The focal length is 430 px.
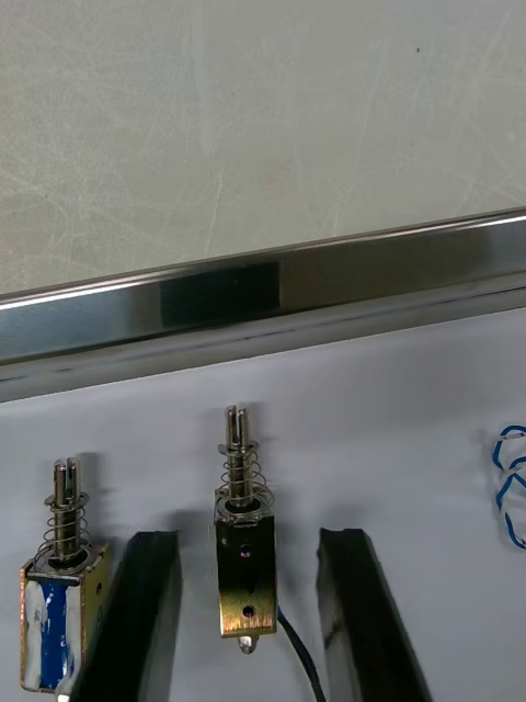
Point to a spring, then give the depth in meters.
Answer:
(238, 476), 0.100 meters

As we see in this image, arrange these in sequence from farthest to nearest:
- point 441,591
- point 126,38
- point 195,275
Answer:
point 441,591
point 126,38
point 195,275

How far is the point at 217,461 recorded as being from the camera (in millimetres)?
108

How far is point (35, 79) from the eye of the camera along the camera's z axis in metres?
0.096

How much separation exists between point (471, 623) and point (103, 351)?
0.412 ft

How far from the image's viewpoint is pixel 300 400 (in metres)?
0.108

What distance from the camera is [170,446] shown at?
0.107m

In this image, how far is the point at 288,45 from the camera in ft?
0.327

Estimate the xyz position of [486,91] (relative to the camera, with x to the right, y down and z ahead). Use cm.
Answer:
(5.8, -6.1, 10.5)

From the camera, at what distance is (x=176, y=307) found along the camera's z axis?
0.245 ft

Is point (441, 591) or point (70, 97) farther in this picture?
point (441, 591)

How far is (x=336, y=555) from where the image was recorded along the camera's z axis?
90mm

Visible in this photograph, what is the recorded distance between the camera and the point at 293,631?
11.4cm

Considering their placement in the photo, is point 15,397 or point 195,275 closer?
point 195,275

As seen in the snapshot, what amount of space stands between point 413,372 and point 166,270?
2.73 inches

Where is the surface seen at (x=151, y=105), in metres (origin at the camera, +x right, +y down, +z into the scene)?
(-0.023, -0.054, 0.099)
